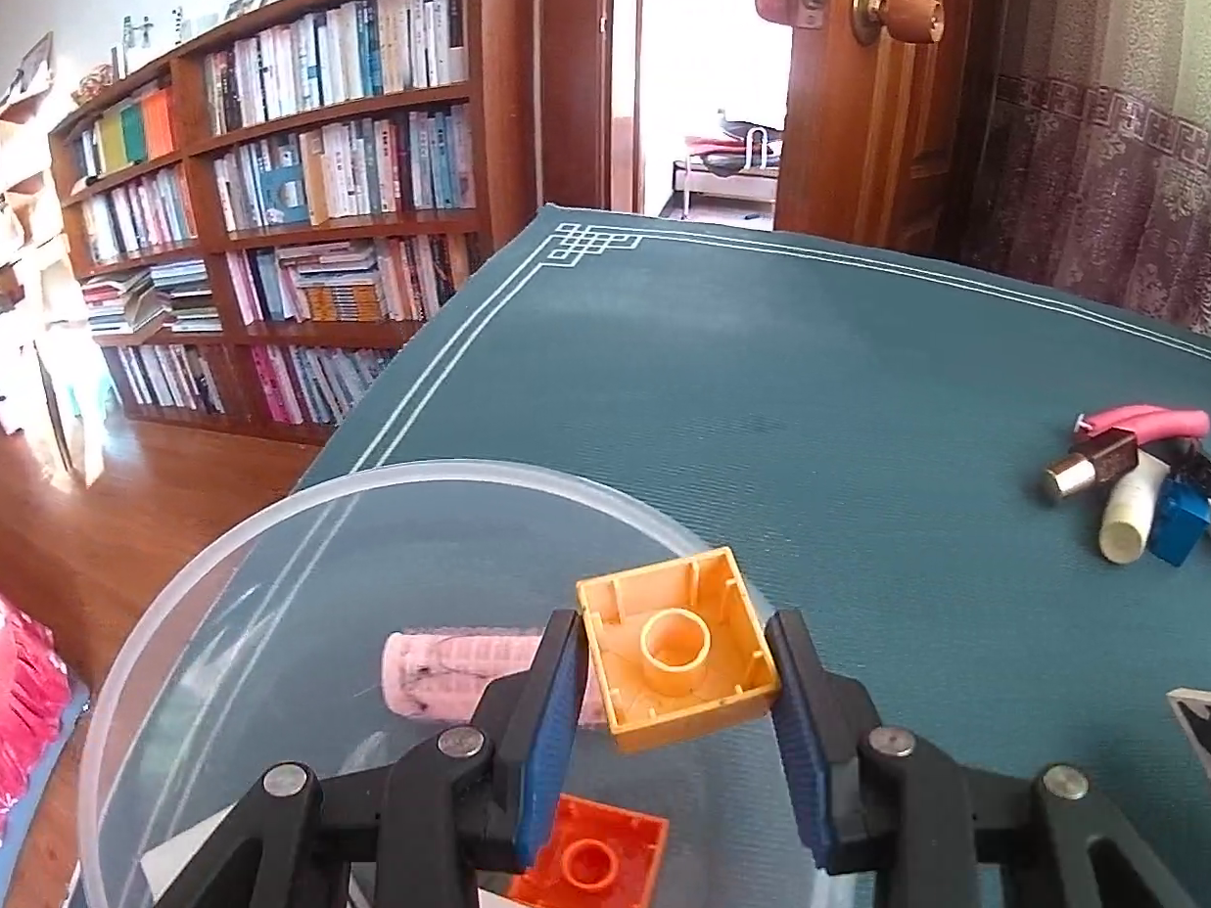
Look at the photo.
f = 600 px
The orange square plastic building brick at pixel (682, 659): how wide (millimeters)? 35
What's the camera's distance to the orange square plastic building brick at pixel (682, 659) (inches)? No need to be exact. 5
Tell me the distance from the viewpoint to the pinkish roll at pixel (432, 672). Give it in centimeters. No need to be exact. 15
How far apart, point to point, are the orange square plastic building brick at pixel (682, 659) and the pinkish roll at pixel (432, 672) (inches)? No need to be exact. 3
